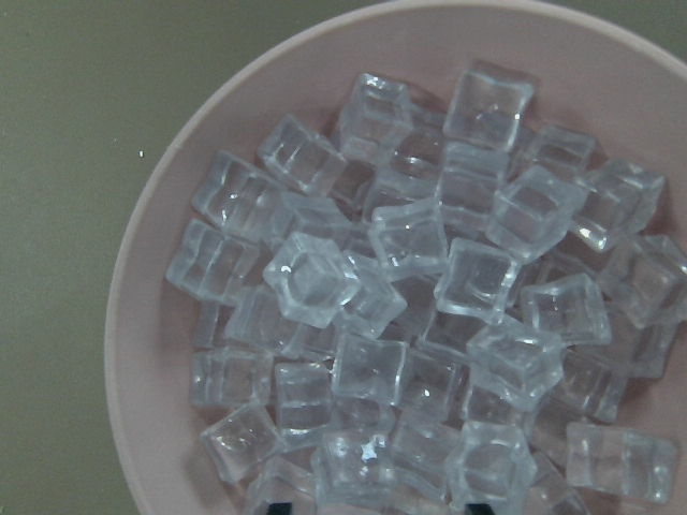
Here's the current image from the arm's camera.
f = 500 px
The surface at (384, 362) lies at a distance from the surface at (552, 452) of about 7.0 cm.
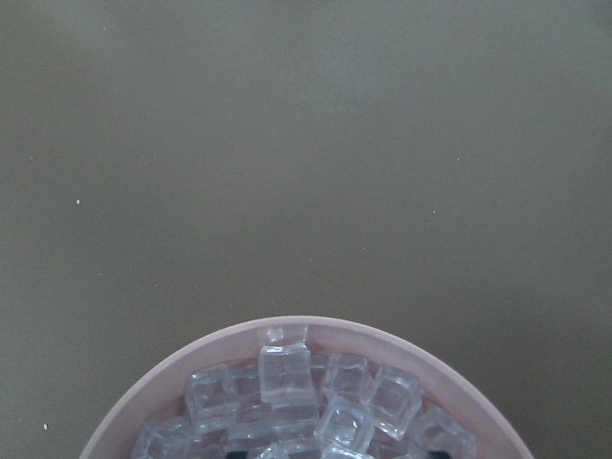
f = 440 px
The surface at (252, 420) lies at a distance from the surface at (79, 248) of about 18.9 cm.
